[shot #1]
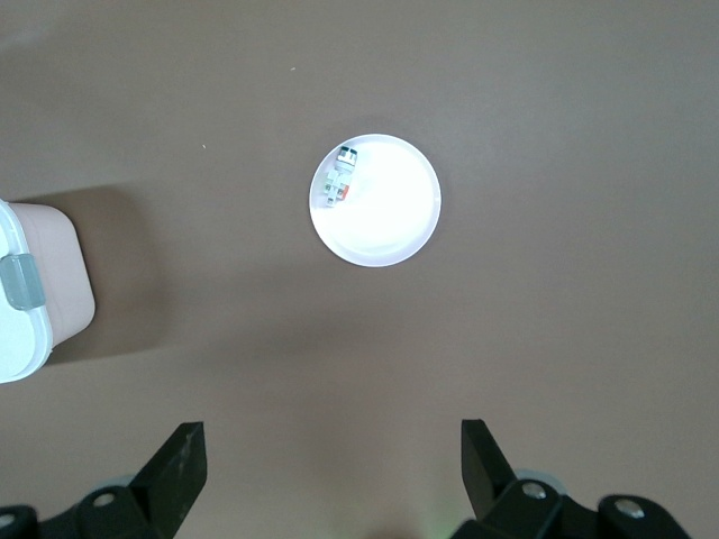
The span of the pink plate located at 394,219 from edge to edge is 18.5 centimetres.
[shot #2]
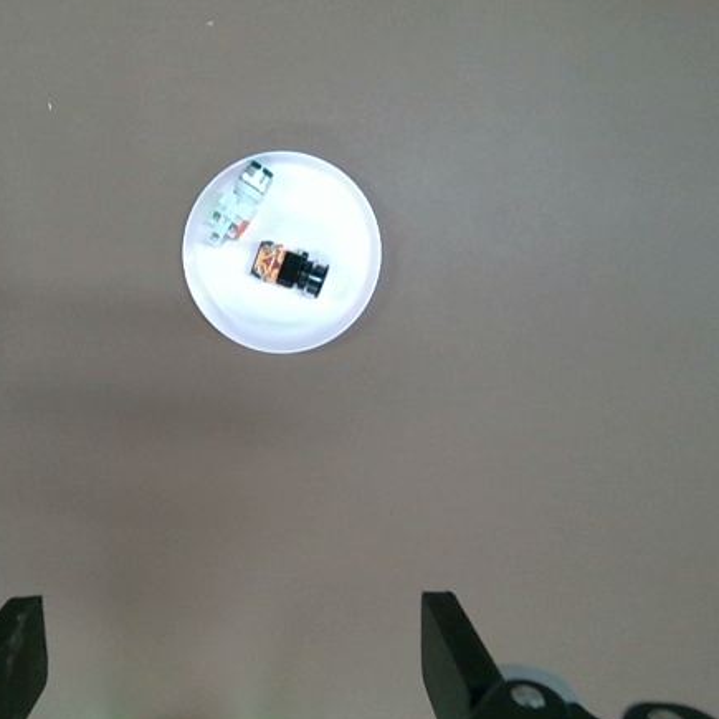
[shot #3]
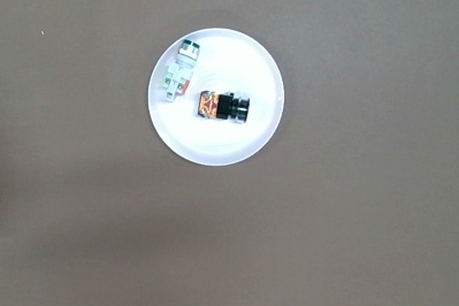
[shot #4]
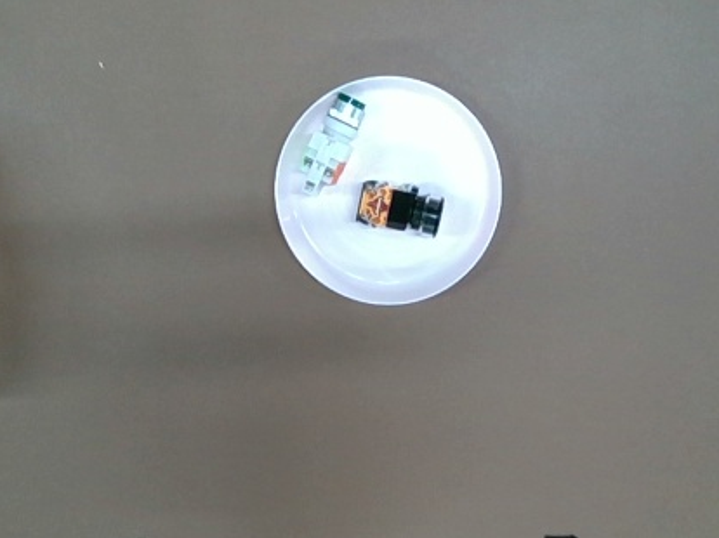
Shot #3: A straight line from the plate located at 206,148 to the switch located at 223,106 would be 6.8 centimetres long.
